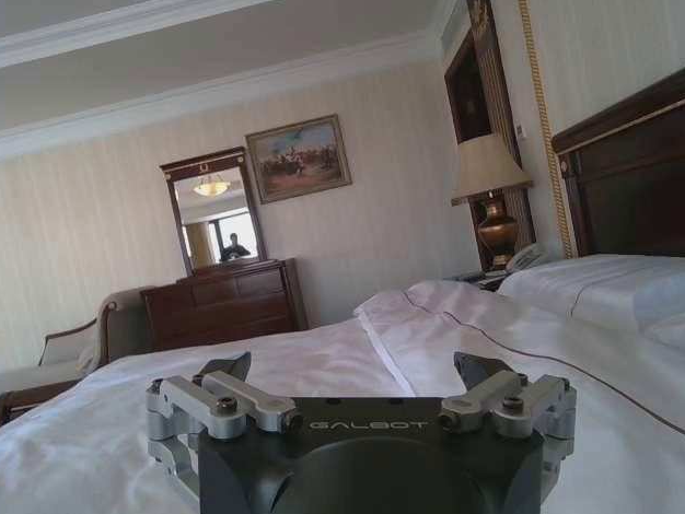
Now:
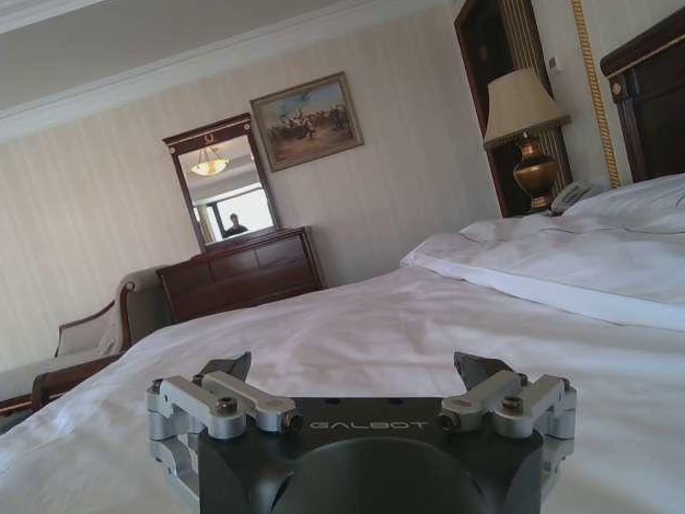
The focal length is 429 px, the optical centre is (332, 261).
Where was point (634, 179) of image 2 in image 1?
[579, 253]
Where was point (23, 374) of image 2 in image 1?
[6, 380]
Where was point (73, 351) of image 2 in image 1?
[56, 362]
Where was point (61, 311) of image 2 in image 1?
[49, 322]
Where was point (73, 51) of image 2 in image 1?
[81, 82]
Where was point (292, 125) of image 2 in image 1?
[284, 161]
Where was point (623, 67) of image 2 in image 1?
[568, 148]
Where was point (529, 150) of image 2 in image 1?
[493, 210]
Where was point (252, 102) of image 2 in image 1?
[247, 136]
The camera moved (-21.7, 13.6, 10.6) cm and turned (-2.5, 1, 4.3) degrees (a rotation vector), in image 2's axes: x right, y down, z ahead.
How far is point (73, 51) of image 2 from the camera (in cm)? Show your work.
Same point in image 1: (81, 82)
Lens distortion: small
With the camera's turn undone = (81, 82) rotated by (2.5, -1, -4.3) degrees = (52, 78)
Shift in y = 78 - 51 = 27 px
Pixels from centre = 78 - 261 = -183 px
Depth = (focal length × move down - pixels from centre × move ahead) / shift = (429 × 13.6 - (-183) × 10.6) / 27 = (5834.4 - (-1939.8)) / 27 = 7774.2 / 27 = 287.9 cm
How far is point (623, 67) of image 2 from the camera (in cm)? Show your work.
Same point in image 1: (568, 148)
Lens distortion: small
With the camera's turn undone = (568, 148) rotated by (2.5, -1, -4.3) degrees = (552, 112)
Shift in x = 552 - 623 = -71 px
Pixels from centre = 552 - 332 = 220 px
Depth = (focal length × move right - pixels from centre × move ahead) / shift = (429 × (-21.7) - 220 × 10.6) / (-71) = (-9309.3 - 2332) / (-71) = -11641.3 / (-71) = 164.0 cm
